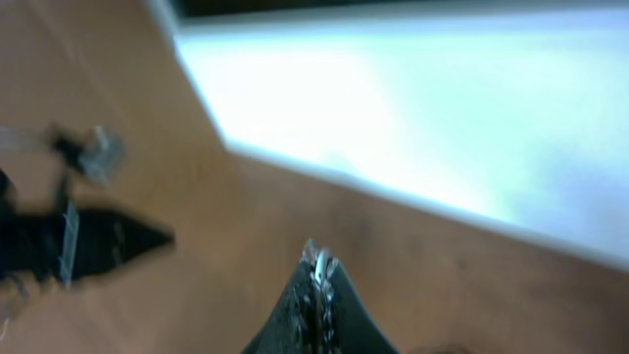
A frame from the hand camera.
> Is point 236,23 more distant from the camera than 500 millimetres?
yep
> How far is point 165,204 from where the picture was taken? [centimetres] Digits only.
95.2
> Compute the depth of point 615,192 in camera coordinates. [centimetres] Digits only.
42.7
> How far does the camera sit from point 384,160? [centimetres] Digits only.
66.6
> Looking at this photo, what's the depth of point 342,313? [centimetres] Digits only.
6.5
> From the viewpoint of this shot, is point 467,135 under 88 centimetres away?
yep
